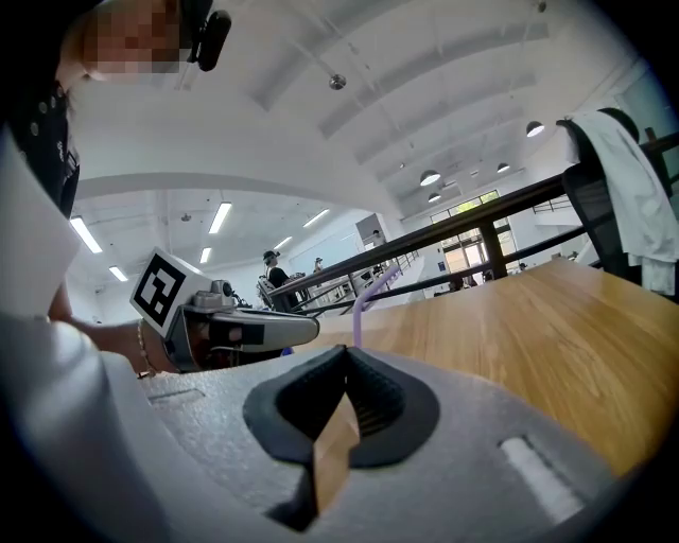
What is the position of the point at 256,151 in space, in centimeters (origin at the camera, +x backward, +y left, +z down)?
(-157.3, 104.7, -143.2)

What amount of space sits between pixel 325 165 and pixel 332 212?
2.773 metres

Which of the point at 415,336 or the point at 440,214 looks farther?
the point at 440,214

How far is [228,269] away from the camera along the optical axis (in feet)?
16.889

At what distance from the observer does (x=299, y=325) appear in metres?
0.151

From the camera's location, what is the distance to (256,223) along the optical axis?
4.892 metres

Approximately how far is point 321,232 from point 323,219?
500 mm

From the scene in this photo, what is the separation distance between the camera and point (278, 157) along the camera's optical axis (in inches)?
72.16

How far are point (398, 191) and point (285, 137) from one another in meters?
4.976

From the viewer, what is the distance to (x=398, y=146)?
3643 millimetres

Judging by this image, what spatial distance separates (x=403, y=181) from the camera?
17.362ft

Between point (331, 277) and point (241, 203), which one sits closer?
point (331, 277)

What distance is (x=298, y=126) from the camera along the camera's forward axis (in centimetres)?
235.9

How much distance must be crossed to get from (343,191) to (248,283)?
476.5 cm

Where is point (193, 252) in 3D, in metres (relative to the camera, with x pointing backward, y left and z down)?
(-4.439, 5.190, -0.525)

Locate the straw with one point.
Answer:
(361, 302)

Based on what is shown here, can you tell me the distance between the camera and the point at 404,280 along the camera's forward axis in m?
4.127
